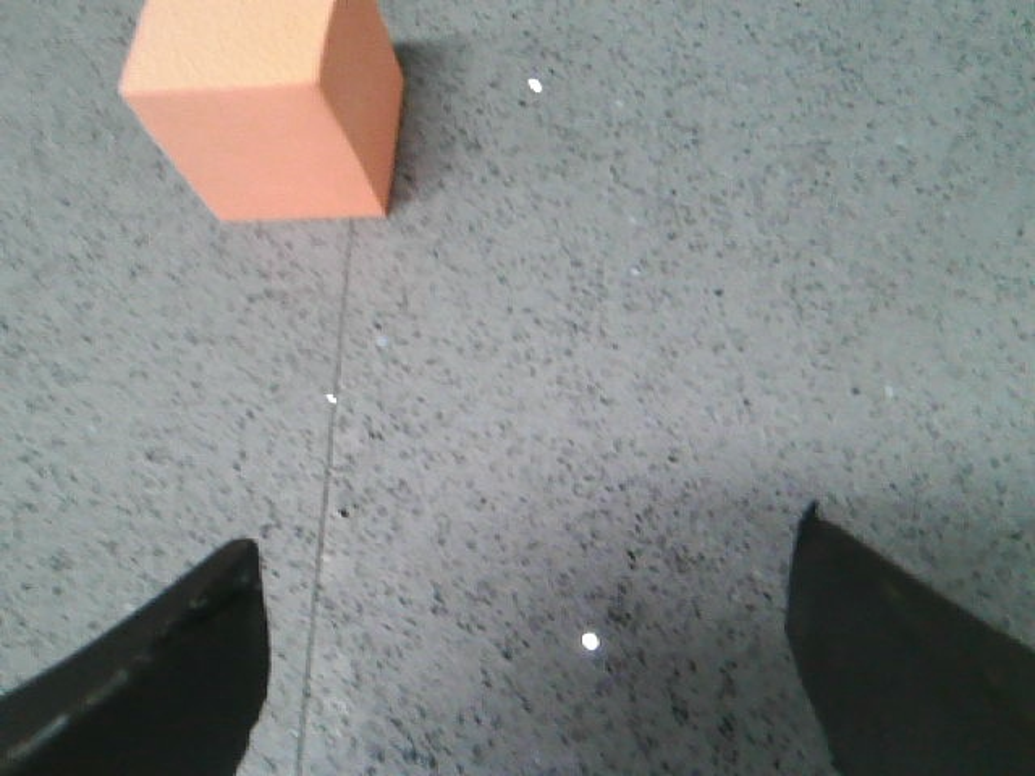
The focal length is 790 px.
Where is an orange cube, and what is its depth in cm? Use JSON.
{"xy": [270, 97], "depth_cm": 22.5}
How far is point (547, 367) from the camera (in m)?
0.245
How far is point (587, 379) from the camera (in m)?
0.242
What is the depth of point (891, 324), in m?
0.238
